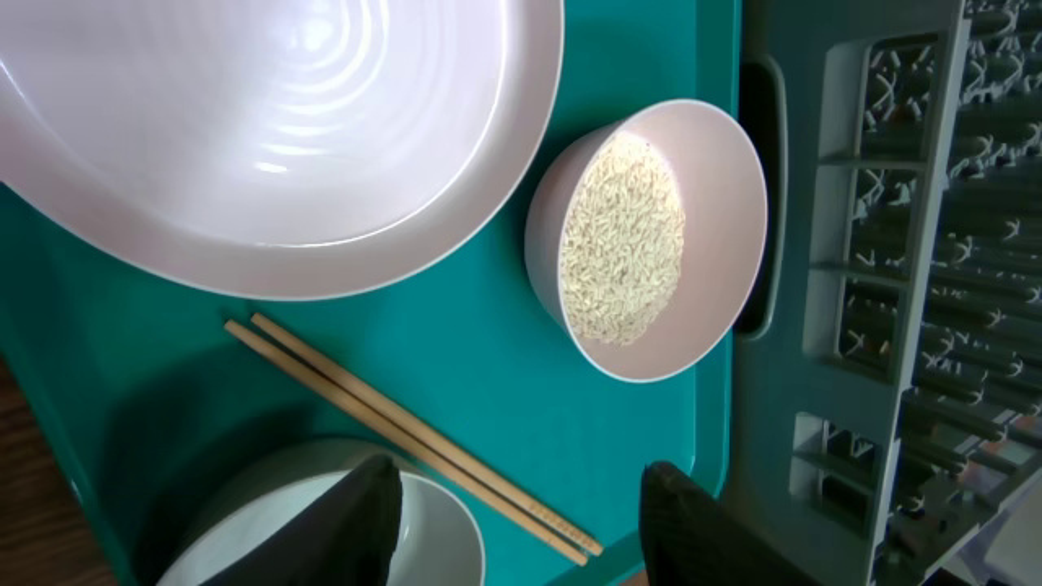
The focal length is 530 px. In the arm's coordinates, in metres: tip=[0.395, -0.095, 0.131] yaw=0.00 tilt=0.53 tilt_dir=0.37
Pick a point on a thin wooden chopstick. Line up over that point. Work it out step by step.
Thin wooden chopstick: at (323, 365)
Where the gripper would land: (355, 298)
Offset right in the picture ≈ -0.015 m
Offset up in the picture ≈ -0.024 m
Picture right, in the arm's axes = (cos(yaw), sin(yaw)) = (cos(0.00), sin(0.00)) = (1.000, 0.000)
Picture up, in the arm's axes = (-sin(yaw), cos(yaw)) = (0.000, 1.000)
Move = offset right * picture right + offset up * picture up = -0.015 * (1.000, 0.000) + (-0.024) * (0.000, 1.000) = (-0.015, -0.024) m
Goal = tip + move = (0.395, -0.095) + (-0.015, -0.024) = (0.380, -0.119) m
Distance to move = sqrt((-0.015)^2 + (-0.024)^2) = 0.028 m
Already lined up (within 0.02 m)? 0.028 >= 0.02, so no
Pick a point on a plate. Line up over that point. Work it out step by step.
Plate: at (277, 145)
Where the gripper would land: (355, 298)
Offset right in the picture ≈ -0.022 m
Offset up in the picture ≈ 0.058 m
Picture right, in the arm's axes = (cos(yaw), sin(yaw)) = (cos(0.00), sin(0.00)) = (1.000, 0.000)
Picture up, in the arm's axes = (-sin(yaw), cos(yaw)) = (0.000, 1.000)
Move = offset right * picture right + offset up * picture up = -0.022 * (1.000, 0.000) + 0.058 * (0.000, 1.000) = (-0.022, 0.058) m
Goal = tip + move = (0.395, -0.095) + (-0.022, 0.058) = (0.373, -0.037) m
Distance to move = sqrt((-0.022)^2 + 0.058^2) = 0.062 m
Already lined up (within 0.02 m)? 0.062 >= 0.02, so no
